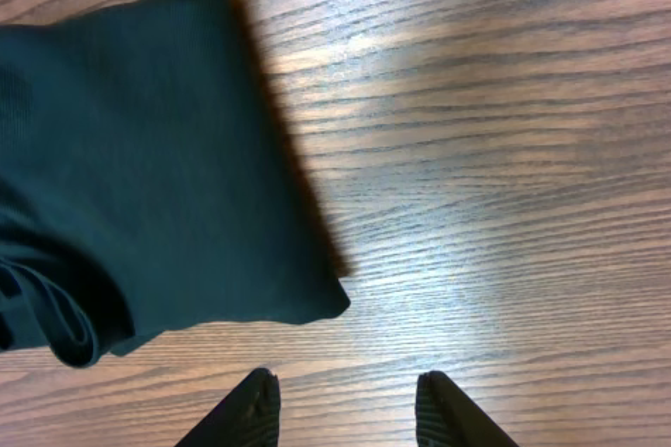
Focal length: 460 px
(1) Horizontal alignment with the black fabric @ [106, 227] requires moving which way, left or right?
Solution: Left
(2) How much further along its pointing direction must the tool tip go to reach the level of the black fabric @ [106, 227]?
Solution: 117mm
